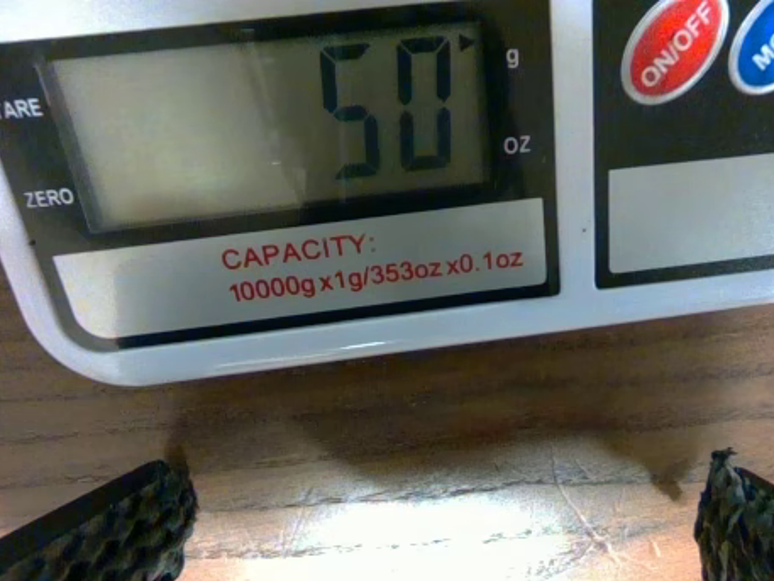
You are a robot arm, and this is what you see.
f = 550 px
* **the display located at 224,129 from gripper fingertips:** 67mm.
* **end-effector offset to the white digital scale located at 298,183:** Left by 18mm, up by 55mm and forward by 0mm.
